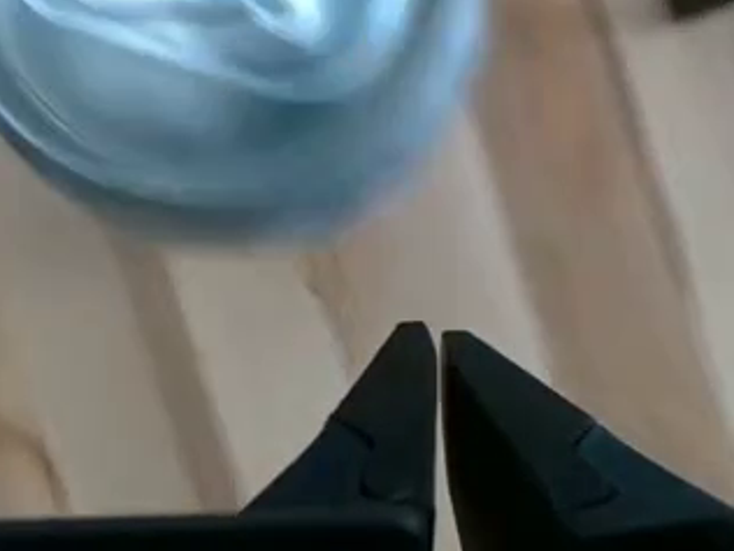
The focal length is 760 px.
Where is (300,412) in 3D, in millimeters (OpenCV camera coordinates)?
(-17, 36, 202)

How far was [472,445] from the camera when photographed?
83 mm

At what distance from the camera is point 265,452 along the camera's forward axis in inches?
7.96

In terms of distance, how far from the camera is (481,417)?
0.261 feet

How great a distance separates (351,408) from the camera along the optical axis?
7.9cm

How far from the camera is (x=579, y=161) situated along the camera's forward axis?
0.200 m

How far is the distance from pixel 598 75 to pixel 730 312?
0.074 metres

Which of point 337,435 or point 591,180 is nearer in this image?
point 337,435

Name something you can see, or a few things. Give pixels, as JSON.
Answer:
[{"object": "can", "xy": [200, 12]}]

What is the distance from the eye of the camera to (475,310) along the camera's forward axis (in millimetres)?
202

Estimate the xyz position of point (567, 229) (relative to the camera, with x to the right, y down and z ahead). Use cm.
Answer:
(5.4, -1.3, 20.1)

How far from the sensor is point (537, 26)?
19.6 centimetres

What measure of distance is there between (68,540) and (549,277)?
0.584 ft

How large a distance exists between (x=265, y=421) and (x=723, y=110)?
0.489ft

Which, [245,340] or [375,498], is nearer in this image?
[375,498]

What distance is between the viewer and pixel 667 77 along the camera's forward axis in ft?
0.651

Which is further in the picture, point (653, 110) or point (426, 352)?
point (653, 110)
